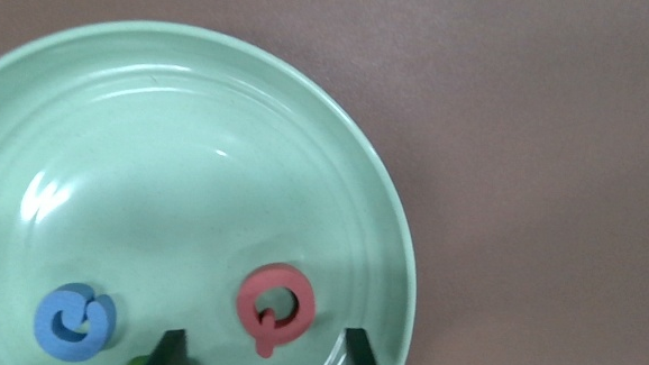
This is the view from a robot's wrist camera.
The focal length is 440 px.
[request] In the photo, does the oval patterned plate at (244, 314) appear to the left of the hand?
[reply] I can't see the oval patterned plate here.
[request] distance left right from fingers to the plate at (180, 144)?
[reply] 35 millimeters to the left
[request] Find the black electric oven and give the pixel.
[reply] This image doesn't seem to have a black electric oven in it.
